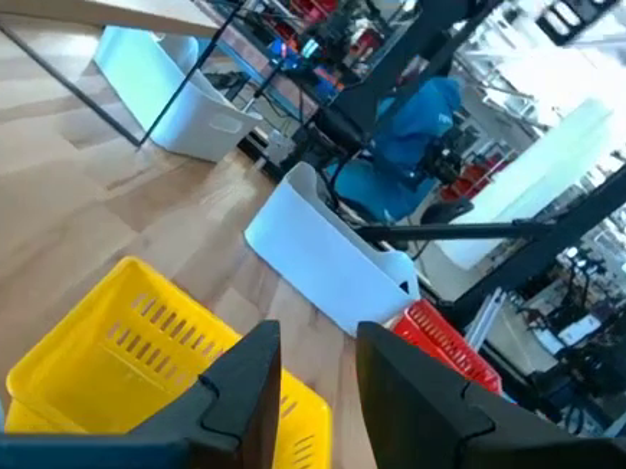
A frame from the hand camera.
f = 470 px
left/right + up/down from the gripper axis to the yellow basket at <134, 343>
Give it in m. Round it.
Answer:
It's 0.10 m to the left and 0.08 m down in the gripper's frame.
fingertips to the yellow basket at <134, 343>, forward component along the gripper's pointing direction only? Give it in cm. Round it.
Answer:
15 cm more.
